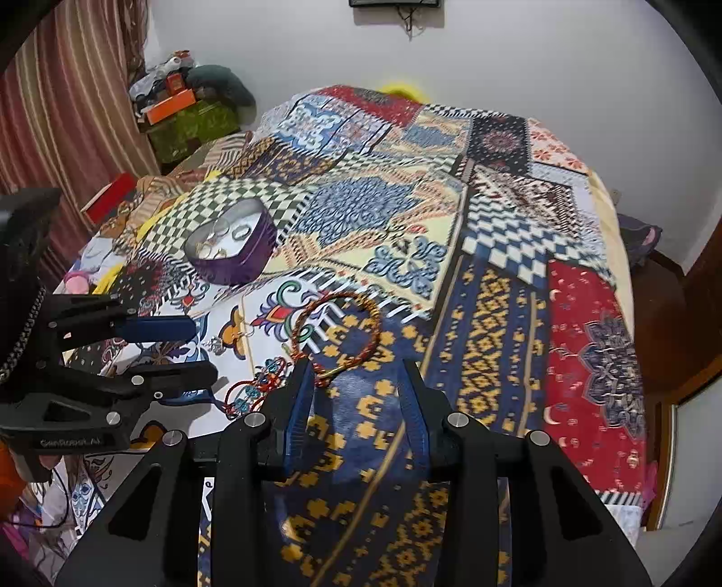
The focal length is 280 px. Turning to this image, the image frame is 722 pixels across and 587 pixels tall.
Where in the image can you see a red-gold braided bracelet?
[336,332]

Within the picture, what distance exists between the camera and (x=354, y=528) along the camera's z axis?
8.9 centimetres

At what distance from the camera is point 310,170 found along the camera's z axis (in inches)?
16.81

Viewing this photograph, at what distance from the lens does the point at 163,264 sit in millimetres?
280

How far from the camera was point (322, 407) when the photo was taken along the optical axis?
136mm

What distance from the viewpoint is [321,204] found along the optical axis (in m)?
0.29

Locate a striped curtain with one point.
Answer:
(68, 113)

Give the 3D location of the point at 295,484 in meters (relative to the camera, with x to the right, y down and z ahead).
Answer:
(-0.025, 0.083, 0.103)

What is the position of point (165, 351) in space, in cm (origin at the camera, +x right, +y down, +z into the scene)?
(-13.7, 3.8, 16.9)

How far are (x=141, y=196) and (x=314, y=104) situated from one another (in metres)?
0.74

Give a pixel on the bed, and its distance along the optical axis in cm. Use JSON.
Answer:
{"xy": [497, 280], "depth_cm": 20.1}

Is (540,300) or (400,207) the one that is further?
(400,207)

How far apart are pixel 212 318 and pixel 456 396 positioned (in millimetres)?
170

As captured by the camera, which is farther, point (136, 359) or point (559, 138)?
point (559, 138)

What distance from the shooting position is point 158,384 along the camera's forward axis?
0.364 feet

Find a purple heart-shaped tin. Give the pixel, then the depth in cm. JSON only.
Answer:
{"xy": [251, 260], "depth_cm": 23.8}

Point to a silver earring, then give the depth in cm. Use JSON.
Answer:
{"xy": [217, 346], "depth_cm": 16.9}

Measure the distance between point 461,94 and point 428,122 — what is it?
71.2 cm

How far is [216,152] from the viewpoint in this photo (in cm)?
90.3

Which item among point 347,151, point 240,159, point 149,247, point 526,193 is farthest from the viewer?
point 240,159

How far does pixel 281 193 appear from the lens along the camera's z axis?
12.80 inches

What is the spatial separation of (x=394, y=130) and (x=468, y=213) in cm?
39.5
